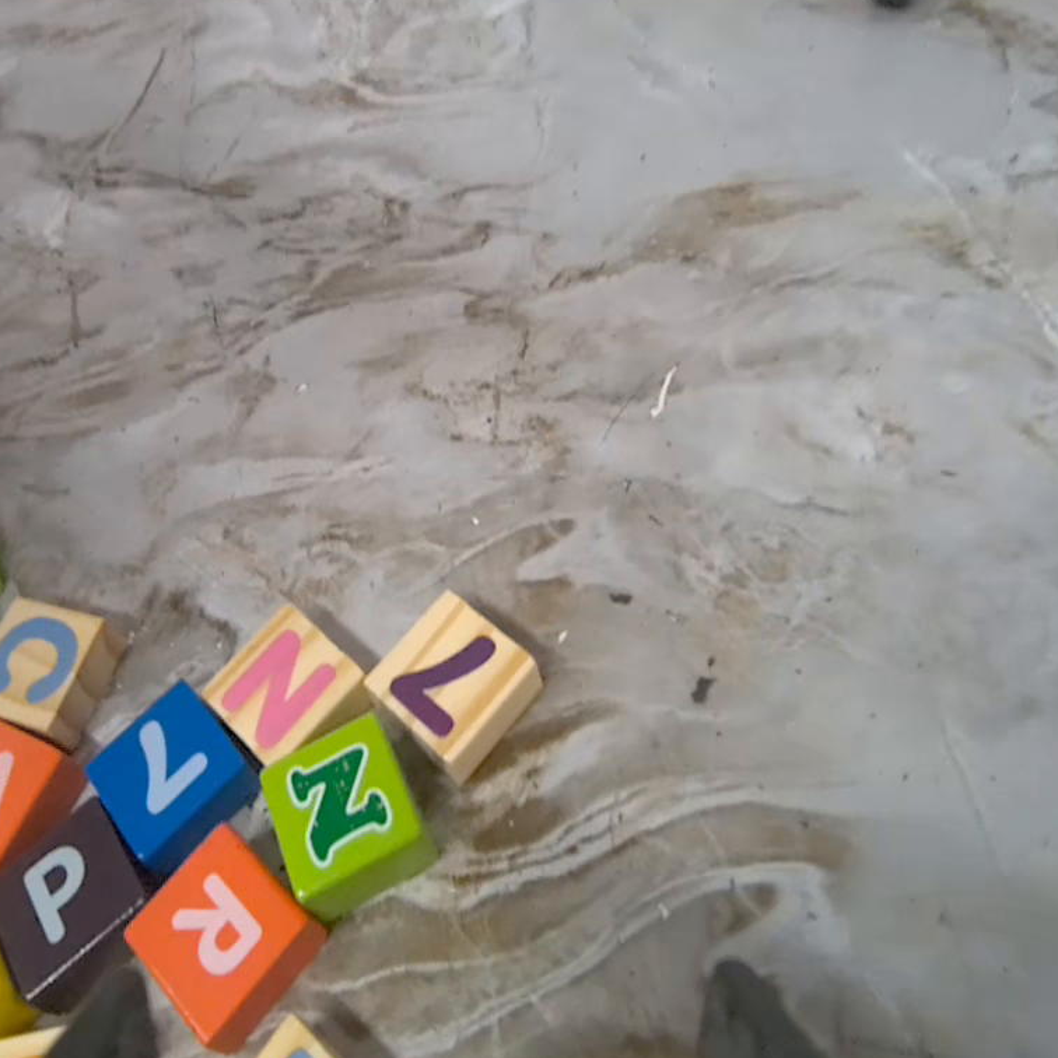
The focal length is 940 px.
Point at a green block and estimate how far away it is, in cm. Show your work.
Location: (350, 830)
Edges: (283, 851), (408, 789)
Apparent span = √((408 − 283)² + (851 − 789)²) = 140 px
Real span ≈ 2.9 cm
Depth = focal length × real span ÷ apparent span = 940 × 2.9 ÷ 140 = 19.5 cm
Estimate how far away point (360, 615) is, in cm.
24.7
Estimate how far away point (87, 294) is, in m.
0.343
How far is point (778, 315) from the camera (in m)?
0.274
